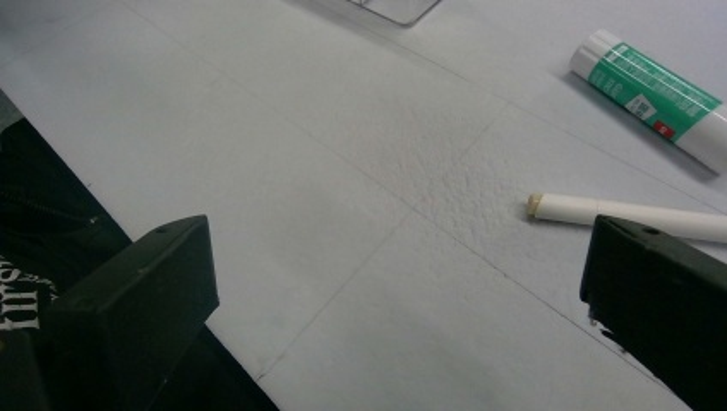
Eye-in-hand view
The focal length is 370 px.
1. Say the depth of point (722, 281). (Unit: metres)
0.062 m from the camera.
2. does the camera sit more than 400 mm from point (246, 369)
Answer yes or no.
No.
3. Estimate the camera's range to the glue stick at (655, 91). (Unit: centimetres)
It's about 19.1 cm away.
